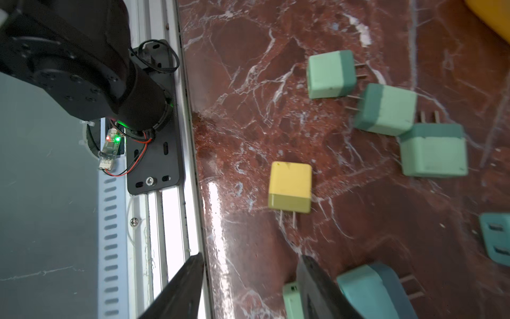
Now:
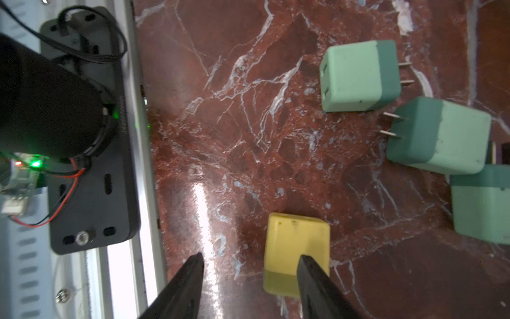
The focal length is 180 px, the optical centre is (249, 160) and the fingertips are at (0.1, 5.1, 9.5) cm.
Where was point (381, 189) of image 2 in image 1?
[351, 149]
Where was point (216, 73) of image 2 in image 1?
[236, 77]
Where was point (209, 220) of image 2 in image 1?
[231, 172]
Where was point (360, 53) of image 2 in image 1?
[329, 58]
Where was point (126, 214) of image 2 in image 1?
[177, 167]
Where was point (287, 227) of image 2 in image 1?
[283, 166]
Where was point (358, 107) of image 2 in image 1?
[331, 94]
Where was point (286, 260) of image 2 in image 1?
[282, 187]
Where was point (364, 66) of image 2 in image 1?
[331, 66]
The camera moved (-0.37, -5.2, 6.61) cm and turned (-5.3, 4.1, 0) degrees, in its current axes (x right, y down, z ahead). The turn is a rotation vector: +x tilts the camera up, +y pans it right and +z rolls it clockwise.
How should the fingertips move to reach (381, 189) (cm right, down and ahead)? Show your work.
Match in image 1: (351, 149)
Lens distortion: small
With the camera's turn undone = (351, 149) rotated by (5.3, -4.1, 0) degrees = (336, 133)
Parallax in y = 133 - 189 = -56 px
Pixels from centre = 133 - 160 = -27 px
Depth = (focal length × move down - pixels from centre × move ahead) / parallax = (180 × (-5.2) - (-27) × 6.61) / (-56) = (-936 - (-178.47)) / (-56) = -757.53 / (-56) = 13.5 cm
Right of the camera ≈ 10.0 cm
Down from the camera ≈ 2.0 cm
Offset = (right, down, depth) - fingertips = (10.0, 2.0, 13.5) - (0.1, 5.1, 9.5) = (9.9, -3.1, 4.0) cm
Between the fingers? no
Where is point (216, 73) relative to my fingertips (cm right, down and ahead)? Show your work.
Match in image 1: (236, 77)
Lens distortion: small, but non-square pixels can throw off triangulation
Estimated depth ≈ 16.1 cm
Right of the camera ≈ -3.0 cm
Down from the camera ≈ -7.3 cm
Offset = (right, down, depth) - fingertips = (-3.0, -7.3, 16.1) - (0.1, 5.1, 9.5) = (-3.1, -12.4, 6.6) cm
Between the fingers? no
